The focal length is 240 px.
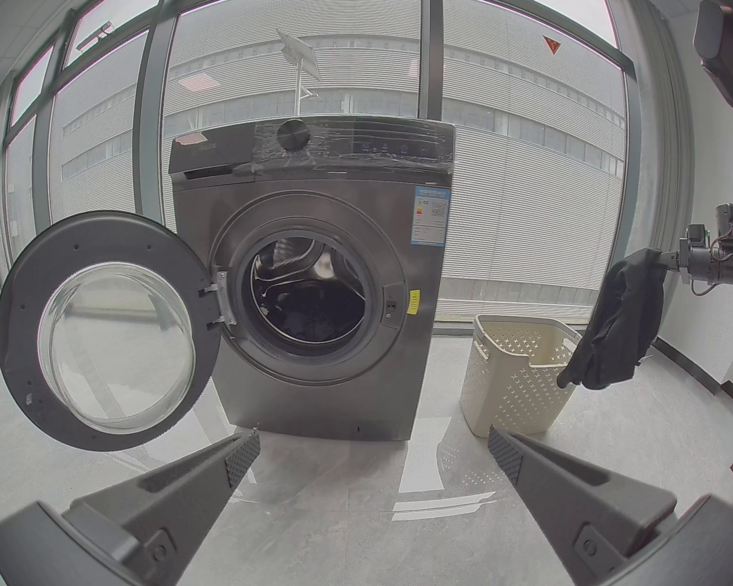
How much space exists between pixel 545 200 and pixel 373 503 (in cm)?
157.7

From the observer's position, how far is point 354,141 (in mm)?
398

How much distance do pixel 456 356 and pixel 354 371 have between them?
0.756m

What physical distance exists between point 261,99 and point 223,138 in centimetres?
88.9

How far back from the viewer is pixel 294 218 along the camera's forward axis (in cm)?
46.1

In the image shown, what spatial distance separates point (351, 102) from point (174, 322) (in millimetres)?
1148

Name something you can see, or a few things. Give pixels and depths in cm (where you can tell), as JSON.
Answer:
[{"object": "basket", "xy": [515, 372], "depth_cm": 57.0}, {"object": "garment", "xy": [618, 320]}]

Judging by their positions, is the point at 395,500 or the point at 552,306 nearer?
the point at 395,500

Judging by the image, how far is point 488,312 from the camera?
1.380 m

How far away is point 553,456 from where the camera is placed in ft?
0.190

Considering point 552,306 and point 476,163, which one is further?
point 552,306

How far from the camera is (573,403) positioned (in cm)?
78.9

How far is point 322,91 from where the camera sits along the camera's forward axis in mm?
955

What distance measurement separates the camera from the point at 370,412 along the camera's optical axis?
622 millimetres

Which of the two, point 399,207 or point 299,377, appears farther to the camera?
point 299,377

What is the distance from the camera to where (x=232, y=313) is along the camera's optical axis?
53.2 cm

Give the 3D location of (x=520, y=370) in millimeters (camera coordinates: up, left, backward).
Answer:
(-203, -413, -566)

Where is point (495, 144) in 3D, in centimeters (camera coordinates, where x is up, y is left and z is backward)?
(74.9, -63.7, -103.0)
